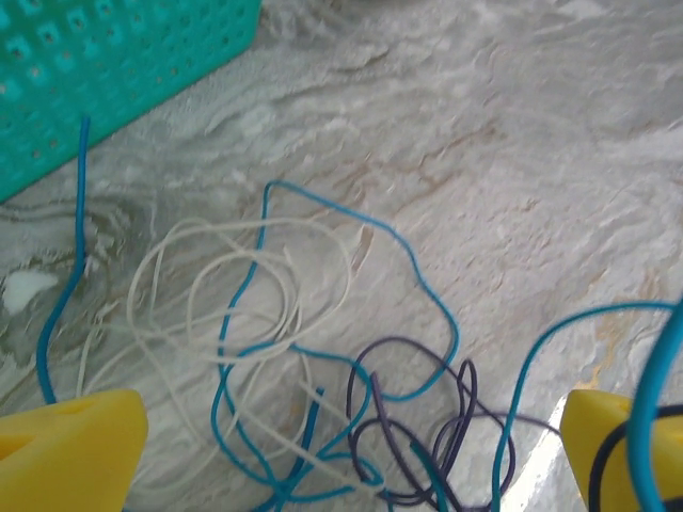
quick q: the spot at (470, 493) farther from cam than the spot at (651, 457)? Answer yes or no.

Yes.

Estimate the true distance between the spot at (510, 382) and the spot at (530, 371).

About 0.011 m.

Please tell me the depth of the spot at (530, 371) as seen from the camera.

About 0.180 m.

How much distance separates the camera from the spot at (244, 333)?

About 0.178 m.

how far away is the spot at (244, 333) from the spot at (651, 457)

About 0.144 m.

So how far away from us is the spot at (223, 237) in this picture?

About 0.195 m.

